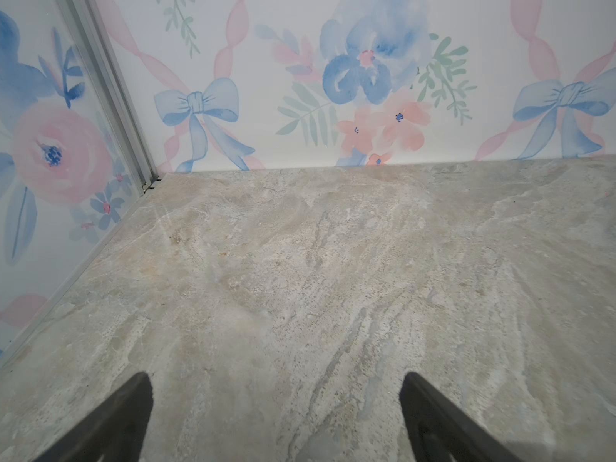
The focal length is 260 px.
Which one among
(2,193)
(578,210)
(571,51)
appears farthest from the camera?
(571,51)

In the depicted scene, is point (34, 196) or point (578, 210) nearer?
point (34, 196)

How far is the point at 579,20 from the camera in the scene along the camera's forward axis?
39.1 centimetres

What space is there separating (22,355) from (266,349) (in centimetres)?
20.8

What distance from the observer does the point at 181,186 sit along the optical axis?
1.321ft

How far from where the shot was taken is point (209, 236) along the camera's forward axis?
0.31 metres

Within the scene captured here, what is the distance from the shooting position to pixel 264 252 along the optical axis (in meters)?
0.29

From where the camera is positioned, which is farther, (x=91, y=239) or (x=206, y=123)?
(x=206, y=123)

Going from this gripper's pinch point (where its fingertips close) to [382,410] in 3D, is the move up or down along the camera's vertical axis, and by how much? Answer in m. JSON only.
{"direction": "down", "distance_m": 0.057}

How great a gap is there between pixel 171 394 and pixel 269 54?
16.46 inches

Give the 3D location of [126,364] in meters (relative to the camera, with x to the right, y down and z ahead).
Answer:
(-0.145, 0.099, 0.188)

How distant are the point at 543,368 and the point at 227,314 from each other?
0.24 metres

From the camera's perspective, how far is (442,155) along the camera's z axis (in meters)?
0.48

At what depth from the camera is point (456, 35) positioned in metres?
0.39

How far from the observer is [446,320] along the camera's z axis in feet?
0.74

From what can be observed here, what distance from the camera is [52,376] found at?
178mm

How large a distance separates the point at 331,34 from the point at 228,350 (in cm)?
40.7

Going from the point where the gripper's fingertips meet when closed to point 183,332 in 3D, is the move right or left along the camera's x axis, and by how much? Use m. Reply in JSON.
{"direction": "left", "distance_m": 0.097}

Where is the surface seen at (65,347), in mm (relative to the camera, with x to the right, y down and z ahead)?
(-208, 93, 197)

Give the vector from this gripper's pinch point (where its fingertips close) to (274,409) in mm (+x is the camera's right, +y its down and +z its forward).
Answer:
(-11, 59, 78)

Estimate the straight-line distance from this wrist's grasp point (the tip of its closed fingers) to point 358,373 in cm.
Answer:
11.8

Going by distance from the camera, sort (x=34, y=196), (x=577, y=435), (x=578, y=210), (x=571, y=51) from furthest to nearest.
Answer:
(x=571, y=51)
(x=578, y=210)
(x=34, y=196)
(x=577, y=435)

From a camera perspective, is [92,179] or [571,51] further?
[571,51]

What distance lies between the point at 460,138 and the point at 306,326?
42.0 centimetres

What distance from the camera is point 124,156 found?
423mm

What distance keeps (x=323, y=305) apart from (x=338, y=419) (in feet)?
0.28

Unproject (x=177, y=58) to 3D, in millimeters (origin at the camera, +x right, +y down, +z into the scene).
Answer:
(-202, -247, 381)
